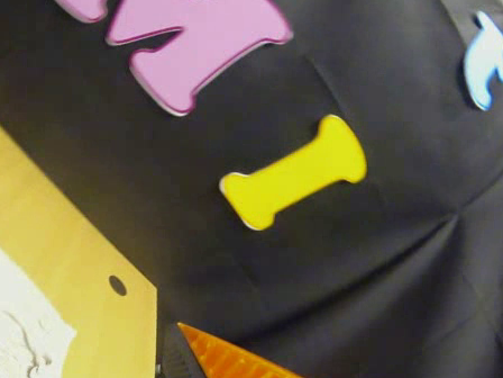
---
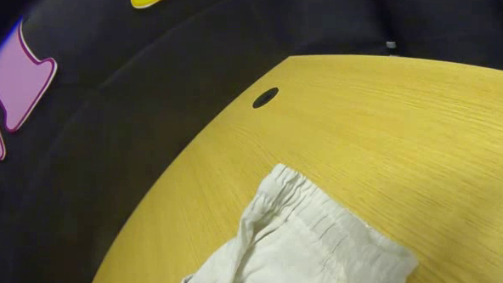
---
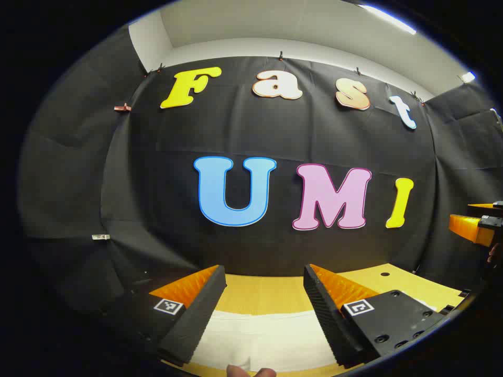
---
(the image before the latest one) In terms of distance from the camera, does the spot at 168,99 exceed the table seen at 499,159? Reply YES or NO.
YES
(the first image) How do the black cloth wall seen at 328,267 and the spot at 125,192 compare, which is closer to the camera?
the spot at 125,192
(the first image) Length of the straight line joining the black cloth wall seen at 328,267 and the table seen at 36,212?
roughly 749 millimeters
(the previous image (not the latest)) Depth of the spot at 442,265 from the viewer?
roughly 117 millimeters
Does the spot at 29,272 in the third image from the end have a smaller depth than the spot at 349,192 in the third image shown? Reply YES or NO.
YES
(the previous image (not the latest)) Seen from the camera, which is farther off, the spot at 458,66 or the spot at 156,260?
the spot at 156,260
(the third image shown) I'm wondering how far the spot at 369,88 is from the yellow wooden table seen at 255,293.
roughly 1355 millimeters
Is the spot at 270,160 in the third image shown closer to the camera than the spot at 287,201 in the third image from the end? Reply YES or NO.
YES
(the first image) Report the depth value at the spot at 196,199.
roughly 810 millimeters
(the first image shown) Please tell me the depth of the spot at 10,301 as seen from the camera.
roughly 394 millimeters
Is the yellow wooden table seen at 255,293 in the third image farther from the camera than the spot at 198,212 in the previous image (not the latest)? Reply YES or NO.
YES
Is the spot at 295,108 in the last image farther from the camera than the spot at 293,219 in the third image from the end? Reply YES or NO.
NO
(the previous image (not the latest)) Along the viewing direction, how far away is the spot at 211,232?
roughly 300 millimeters
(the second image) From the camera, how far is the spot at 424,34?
roughly 584 millimeters
